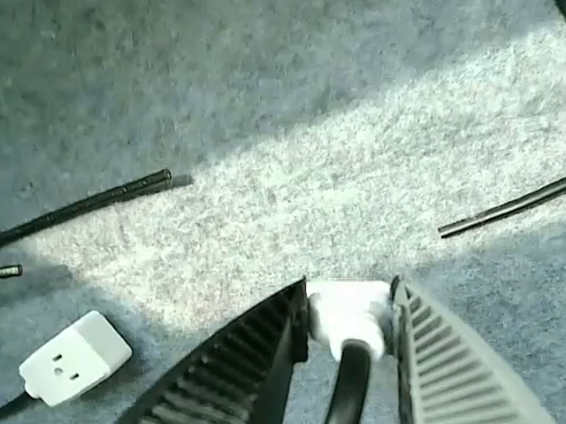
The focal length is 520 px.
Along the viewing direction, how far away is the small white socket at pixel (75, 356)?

Along the camera's viewing axis, the small white socket at pixel (75, 356) is 0.239 metres out.

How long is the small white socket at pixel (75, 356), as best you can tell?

The real-world length of the small white socket at pixel (75, 356) comes to approximately 0.050 metres.

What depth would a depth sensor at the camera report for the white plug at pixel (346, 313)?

From the viewpoint of this photo, the white plug at pixel (346, 313) is 0.129 metres away.

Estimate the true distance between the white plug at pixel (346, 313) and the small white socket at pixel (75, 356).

Measured point to point, the white plug at pixel (346, 313) and the small white socket at pixel (75, 356) are 0.169 metres apart.

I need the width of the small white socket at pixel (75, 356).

From the image, the width of the small white socket at pixel (75, 356) is estimated at 0.029 metres.

